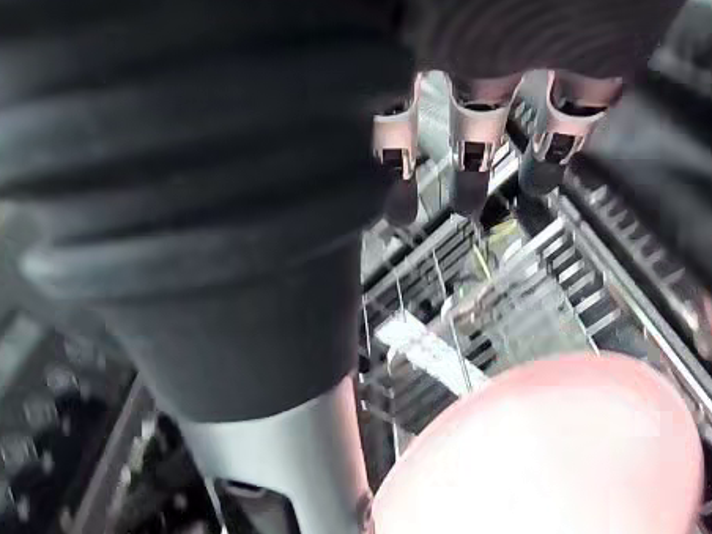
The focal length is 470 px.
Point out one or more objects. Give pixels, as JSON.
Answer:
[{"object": "pink cup", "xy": [536, 514]}]

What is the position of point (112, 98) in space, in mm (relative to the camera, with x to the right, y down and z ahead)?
(-22, -15, 48)

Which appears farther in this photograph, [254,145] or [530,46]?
[530,46]

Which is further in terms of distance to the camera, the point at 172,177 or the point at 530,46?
the point at 530,46

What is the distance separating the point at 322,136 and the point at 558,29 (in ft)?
0.140

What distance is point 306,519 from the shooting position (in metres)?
0.068

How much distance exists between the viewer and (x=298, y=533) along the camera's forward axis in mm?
69

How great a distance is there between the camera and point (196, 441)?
0.069 metres

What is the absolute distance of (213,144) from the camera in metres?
0.049

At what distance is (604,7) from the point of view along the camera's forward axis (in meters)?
0.068

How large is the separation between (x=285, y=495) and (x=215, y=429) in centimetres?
1.4

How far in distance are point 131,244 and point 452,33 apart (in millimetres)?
48

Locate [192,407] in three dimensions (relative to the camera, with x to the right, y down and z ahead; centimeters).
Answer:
(-2.2, 1.9, 6.4)

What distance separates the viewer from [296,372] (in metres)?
0.060

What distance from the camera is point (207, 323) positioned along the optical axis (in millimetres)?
56

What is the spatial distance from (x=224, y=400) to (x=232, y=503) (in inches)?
0.75

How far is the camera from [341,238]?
0.057 metres
